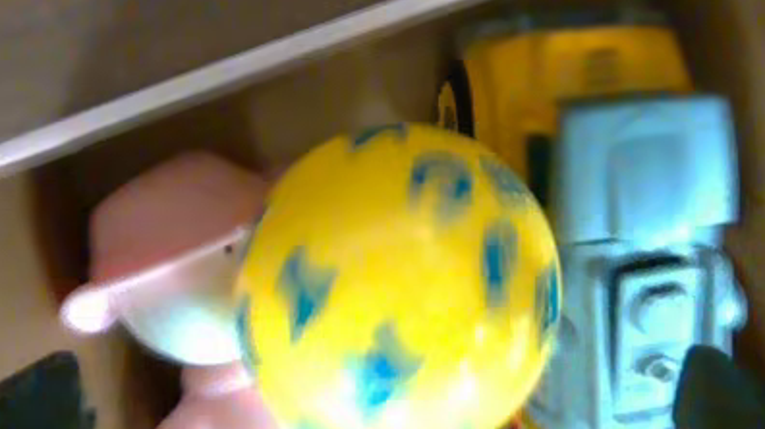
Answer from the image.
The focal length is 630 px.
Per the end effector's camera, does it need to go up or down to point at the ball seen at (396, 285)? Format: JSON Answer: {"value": "up"}
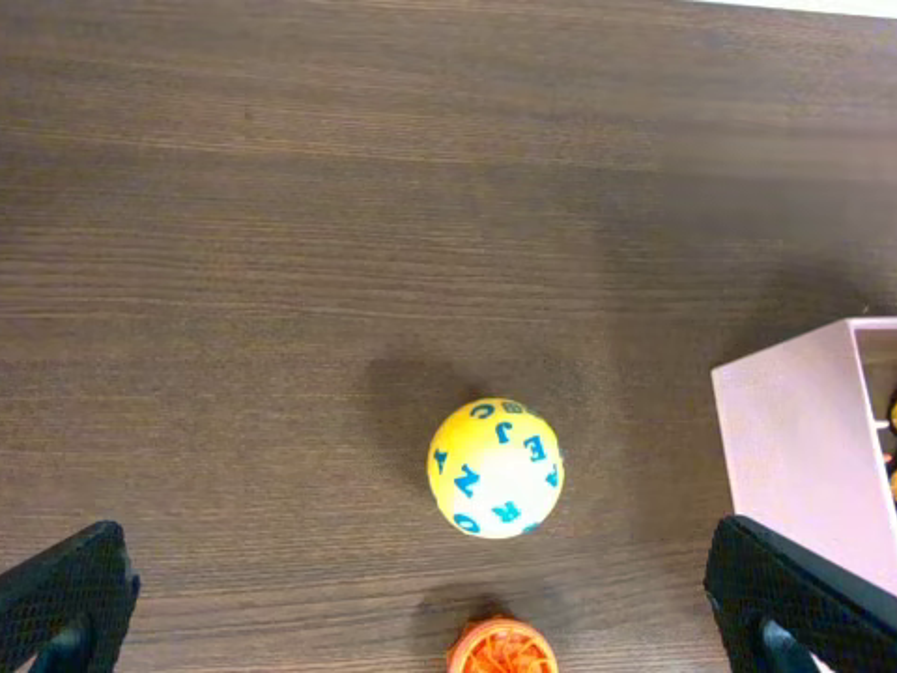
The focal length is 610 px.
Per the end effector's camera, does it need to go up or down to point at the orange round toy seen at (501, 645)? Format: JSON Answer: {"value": "down"}
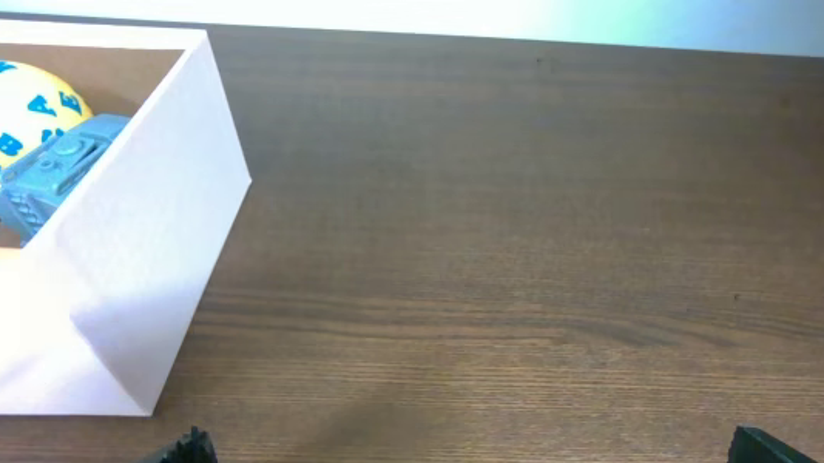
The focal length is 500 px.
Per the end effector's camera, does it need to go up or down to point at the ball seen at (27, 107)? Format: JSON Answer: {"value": "up"}
